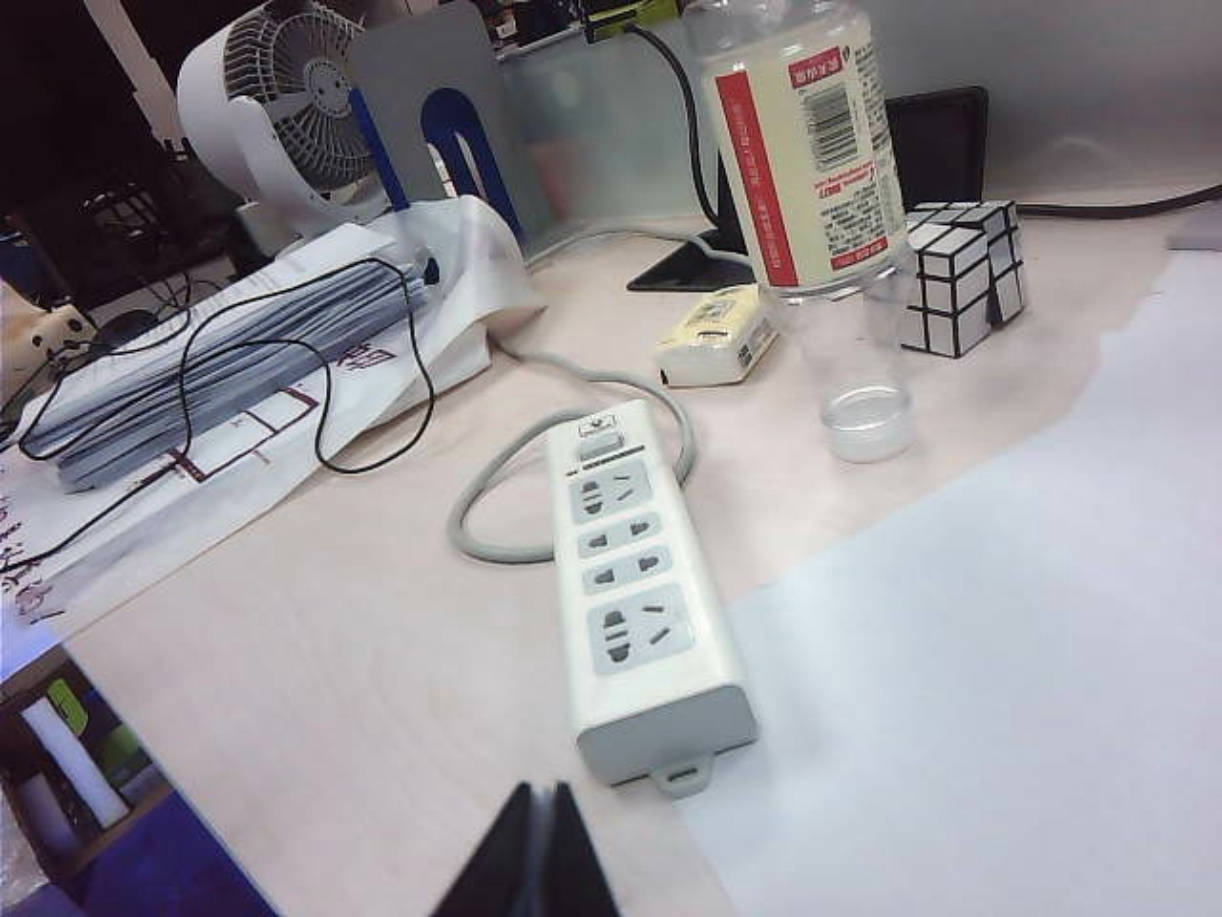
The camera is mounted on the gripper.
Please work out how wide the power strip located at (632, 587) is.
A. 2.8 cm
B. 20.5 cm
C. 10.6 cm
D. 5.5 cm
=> D
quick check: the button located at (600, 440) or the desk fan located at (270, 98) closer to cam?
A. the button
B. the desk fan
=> A
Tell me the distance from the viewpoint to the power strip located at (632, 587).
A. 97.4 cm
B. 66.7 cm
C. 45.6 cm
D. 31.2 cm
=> D
